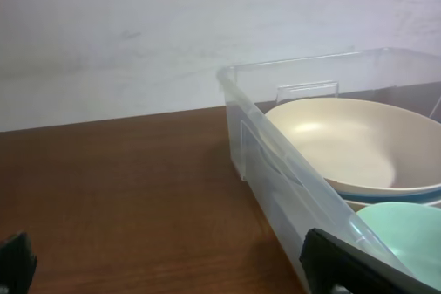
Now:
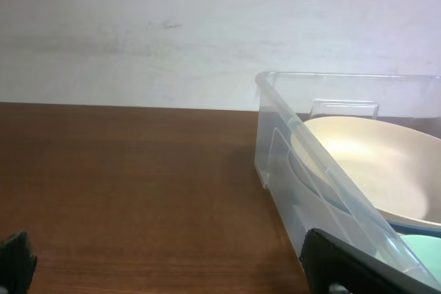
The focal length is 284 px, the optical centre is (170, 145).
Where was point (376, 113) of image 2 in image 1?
[338, 91]
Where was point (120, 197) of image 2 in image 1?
[102, 213]
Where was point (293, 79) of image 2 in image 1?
[253, 71]
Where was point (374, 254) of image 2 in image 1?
[334, 229]
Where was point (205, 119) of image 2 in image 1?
[178, 122]
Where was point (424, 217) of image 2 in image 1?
[392, 184]
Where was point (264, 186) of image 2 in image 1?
[242, 178]
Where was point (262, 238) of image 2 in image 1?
[245, 230]
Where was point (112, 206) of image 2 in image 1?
[95, 223]
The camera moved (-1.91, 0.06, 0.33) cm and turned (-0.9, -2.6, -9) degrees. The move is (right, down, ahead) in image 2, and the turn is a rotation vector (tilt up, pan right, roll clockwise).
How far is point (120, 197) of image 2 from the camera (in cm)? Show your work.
Match in image 1: (102, 213)
Lens distortion: small
Corrected for the turn = (102, 213) rotated by (0.9, 2.6, 9) degrees = (106, 197)
Parallax in x = 106 - 120 = -14 px
Pixels from centre = 106 - 170 = -64 px
Depth = (focal length * move right - pixels from centre * move ahead) / parallax = (284 * (-1.91) - (-64) * 0.33) / (-14) = (-542.44 - (-21.12)) / (-14) = -521.32 / (-14) = 37.2 cm
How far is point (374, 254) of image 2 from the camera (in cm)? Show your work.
Match in image 1: (334, 229)
Lens distortion: small
Corrected for the turn = (334, 229) rotated by (0.9, 2.6, 9) degrees = (335, 252)
Parallax in x = 335 - 374 = -39 px
Pixels from centre = 335 - 170 = 165 px
Depth = (focal length * move right - pixels from centre * move ahead) / parallax = (284 * (-1.91) - 165 * 0.33) / (-39) = (-542.44 - 54.45) / (-39) = -596.89 / (-39) = 15.3 cm
